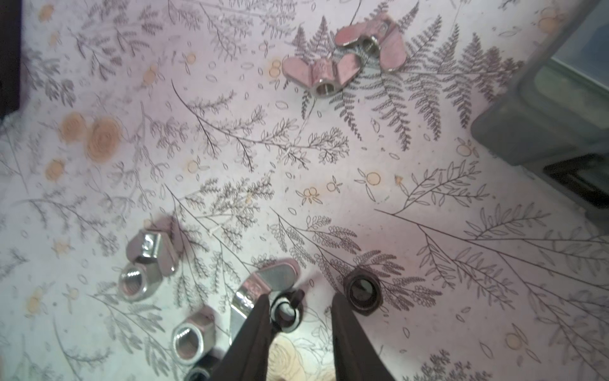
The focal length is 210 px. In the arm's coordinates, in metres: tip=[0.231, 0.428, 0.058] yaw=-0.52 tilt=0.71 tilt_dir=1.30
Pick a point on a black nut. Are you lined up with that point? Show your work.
Black nut: pixel (360, 283)
Spot straight below the gripper: (313, 285)
Offset right in the image ≈ 0.030 m
Offset up in the image ≈ 0.002 m
Image right, in the arm's axes = (cos(yaw), sin(yaw)) = (cos(-0.52), sin(-0.52)) = (0.868, -0.497)
Image up, in the arm's axes = (-sin(yaw), cos(yaw)) = (0.497, 0.868)
Move = offset right * image right + offset up * image up = 0.030 * (0.868, -0.497) + 0.002 * (0.497, 0.868) = (0.027, -0.013) m
Target = tip + move = (0.231, 0.428) + (0.027, -0.013) = (0.258, 0.415) m
Length of the move = sqrt(0.027^2 + (-0.013)^2) = 0.030 m
Lined up (within 0.02 m)? 0.030 >= 0.02, so no
